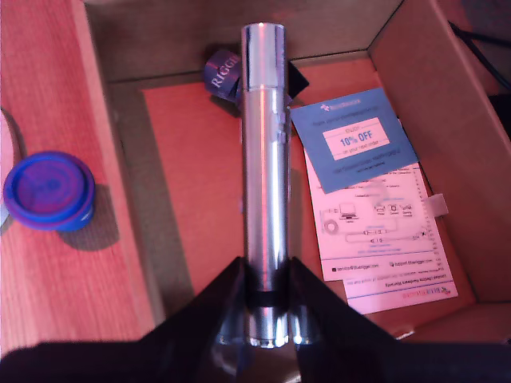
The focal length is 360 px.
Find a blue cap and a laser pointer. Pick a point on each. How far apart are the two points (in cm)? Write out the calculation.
Blue cap: pixel (48, 191), depth ≈ 16.5 cm
Laser pointer: pixel (265, 160), depth ≈ 12.6 cm
Offset across the image ≈ 9.8 cm
Depth offset = 16.5 - 12.6 = 3.9 cm
Straight-line distance = √(offset across the image² + depth offset²) = √(9.8² + 3.9²) = 10.5 cm
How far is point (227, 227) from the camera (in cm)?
22.3
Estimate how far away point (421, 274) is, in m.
0.244
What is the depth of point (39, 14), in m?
0.236
